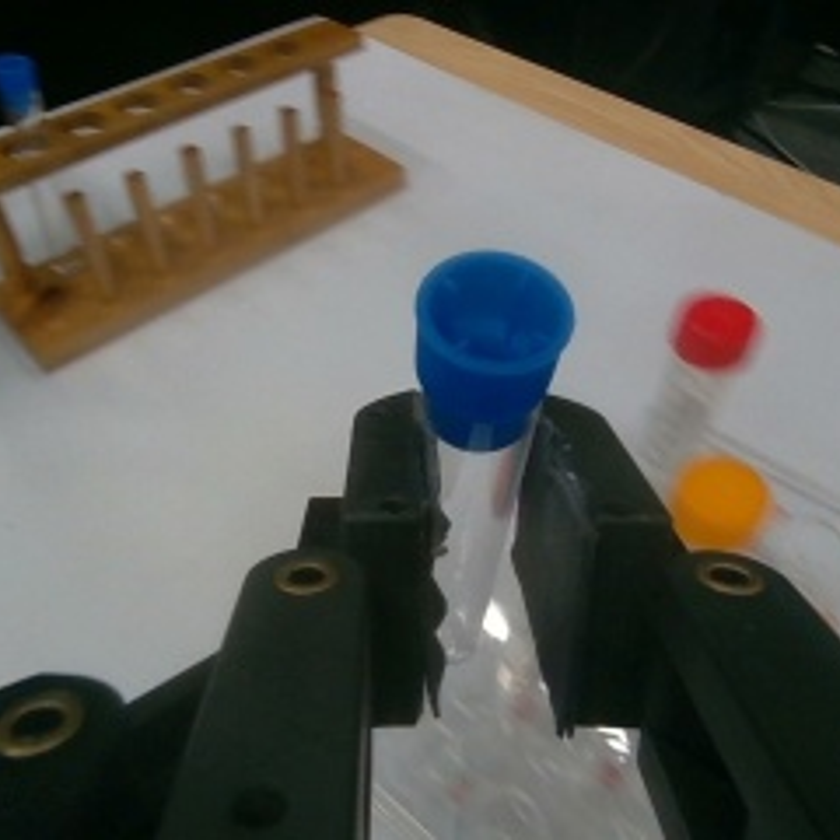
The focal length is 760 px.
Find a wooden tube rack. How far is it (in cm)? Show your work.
Pixel: (71, 299)
Opposite edges: (131, 90), (225, 277)
Size in the image = sqrt((225 - 131)**2 + (277 - 90)**2) = 209 px
Actual size ~ 10.3 cm
Distance = focal length * actual size / size in the image = 760 * 10.3 / 209 = 37.5 cm
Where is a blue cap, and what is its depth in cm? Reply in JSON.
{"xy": [495, 306], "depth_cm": 6.8}
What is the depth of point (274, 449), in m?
0.335
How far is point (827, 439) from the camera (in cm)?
33.2
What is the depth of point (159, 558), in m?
0.298
